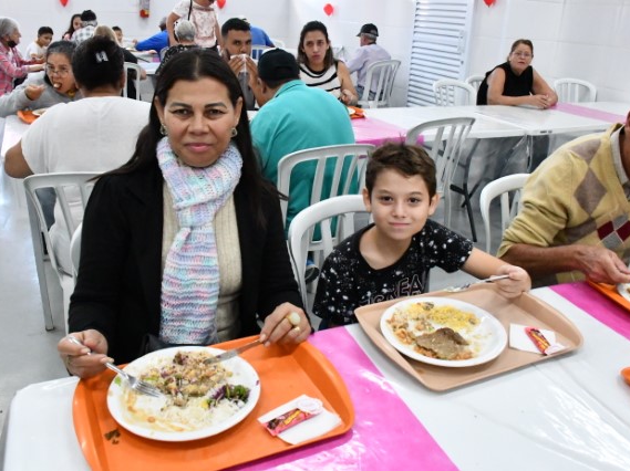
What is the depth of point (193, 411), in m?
0.929
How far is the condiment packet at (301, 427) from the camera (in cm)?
90.2
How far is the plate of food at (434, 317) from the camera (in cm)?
117.1
